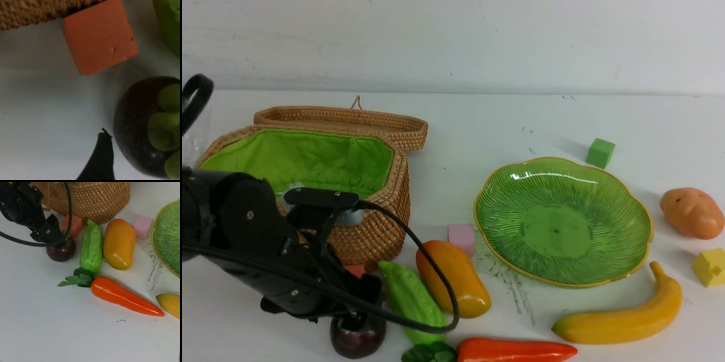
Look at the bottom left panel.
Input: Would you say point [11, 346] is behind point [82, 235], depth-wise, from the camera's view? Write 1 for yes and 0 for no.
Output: 0
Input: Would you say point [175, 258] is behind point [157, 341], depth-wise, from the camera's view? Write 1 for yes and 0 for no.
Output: 1
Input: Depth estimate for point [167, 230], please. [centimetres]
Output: around 56.5 cm
